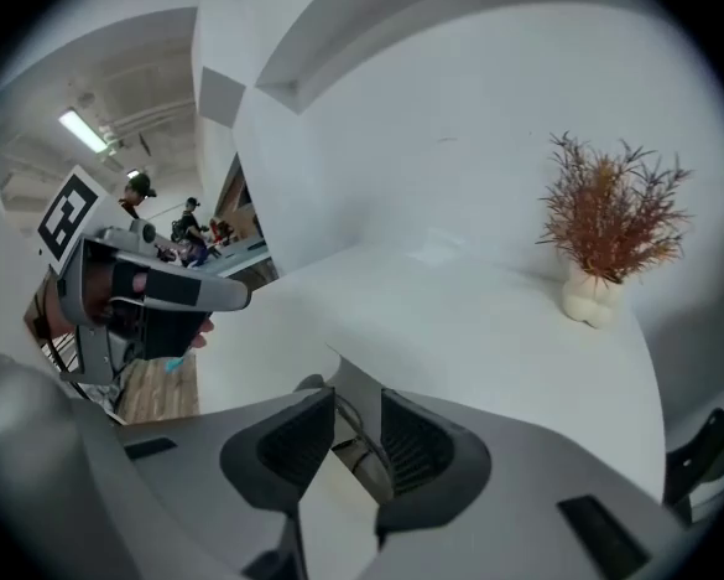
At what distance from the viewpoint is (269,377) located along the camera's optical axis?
231 mm

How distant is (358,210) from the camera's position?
630mm

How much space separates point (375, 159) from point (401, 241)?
25.4cm

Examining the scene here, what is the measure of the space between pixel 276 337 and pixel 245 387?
0.330 ft

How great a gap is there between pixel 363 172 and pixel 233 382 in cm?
62.0

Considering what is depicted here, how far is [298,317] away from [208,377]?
0.627 feet

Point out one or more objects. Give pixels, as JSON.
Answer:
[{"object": "glasses", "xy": [355, 439]}]

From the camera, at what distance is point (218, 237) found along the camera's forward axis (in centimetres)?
291.9

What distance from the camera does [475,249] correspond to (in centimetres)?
40.6

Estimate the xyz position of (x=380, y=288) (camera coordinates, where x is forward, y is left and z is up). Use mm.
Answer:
(387, -39, 4)

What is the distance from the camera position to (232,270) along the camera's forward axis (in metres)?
0.998

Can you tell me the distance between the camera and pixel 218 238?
2.914 m

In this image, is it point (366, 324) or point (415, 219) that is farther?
point (415, 219)

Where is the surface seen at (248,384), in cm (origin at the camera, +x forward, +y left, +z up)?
(22.2, 16.1, -13.3)

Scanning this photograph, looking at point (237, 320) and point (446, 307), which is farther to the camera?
point (237, 320)

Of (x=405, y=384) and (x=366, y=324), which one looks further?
(x=366, y=324)

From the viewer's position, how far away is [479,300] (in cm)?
29.6

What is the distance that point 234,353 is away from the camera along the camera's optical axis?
0.917 feet
